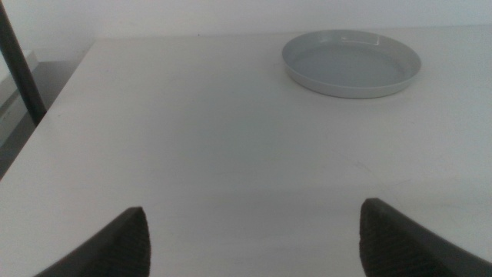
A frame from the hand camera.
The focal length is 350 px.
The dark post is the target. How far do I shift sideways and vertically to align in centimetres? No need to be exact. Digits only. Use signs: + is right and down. -25, -4
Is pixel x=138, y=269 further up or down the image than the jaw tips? down
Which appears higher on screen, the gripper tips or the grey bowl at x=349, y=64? the grey bowl at x=349, y=64
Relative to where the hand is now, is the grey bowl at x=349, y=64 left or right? right
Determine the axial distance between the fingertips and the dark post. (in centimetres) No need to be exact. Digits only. 27
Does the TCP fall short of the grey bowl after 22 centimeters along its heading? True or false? true
